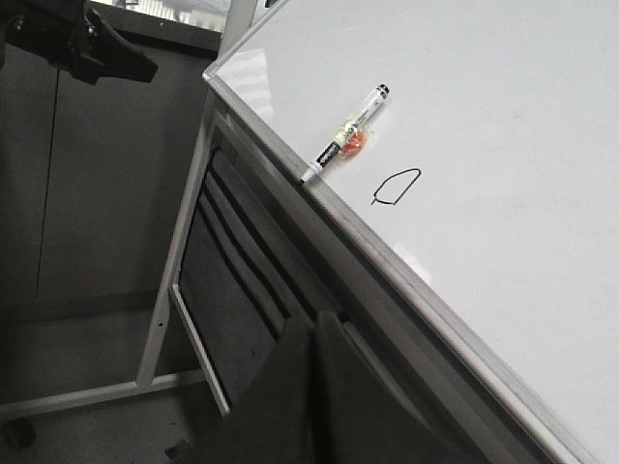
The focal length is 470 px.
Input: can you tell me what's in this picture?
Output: it's a tilted view of a white tabletop with a marker, something small and reddish in a clear wrapper next to it, and a black outline drawn on the surface, with a pale table frame and grey panels behind.
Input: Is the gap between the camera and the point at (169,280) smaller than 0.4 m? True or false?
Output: false
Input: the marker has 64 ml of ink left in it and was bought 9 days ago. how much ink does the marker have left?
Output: the marker has 64 ml of ink left.
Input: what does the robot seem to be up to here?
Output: it looks like it's getting ready to handle the things on the table, though it isn't holding anything clearly.
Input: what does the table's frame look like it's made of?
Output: painted metal, probably
